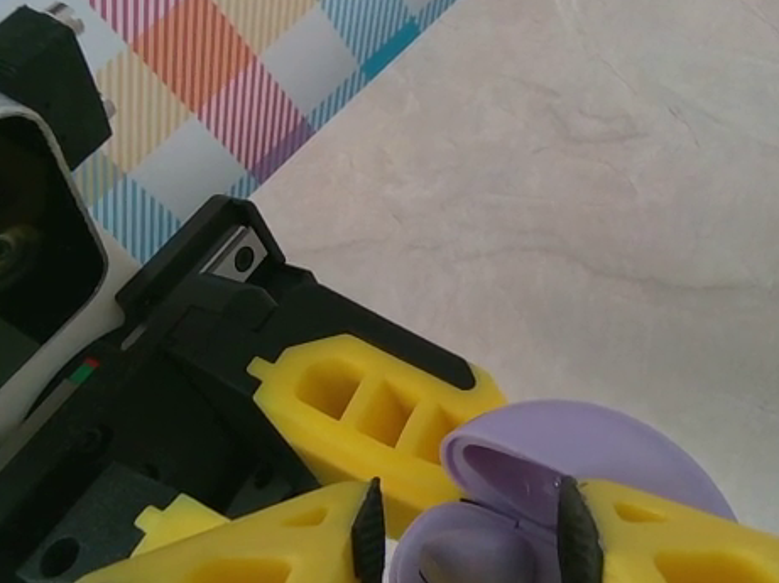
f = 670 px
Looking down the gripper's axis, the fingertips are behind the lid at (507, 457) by 9 mm.
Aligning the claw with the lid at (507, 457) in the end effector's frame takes 6 mm right and 3 mm up.
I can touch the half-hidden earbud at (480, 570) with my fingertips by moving 1 mm right, 8 mm down and 3 mm back.
